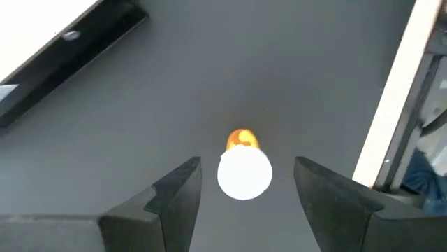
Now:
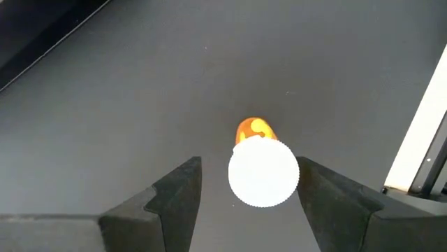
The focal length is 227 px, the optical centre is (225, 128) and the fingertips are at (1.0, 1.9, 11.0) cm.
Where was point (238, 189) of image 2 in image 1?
[226, 188]
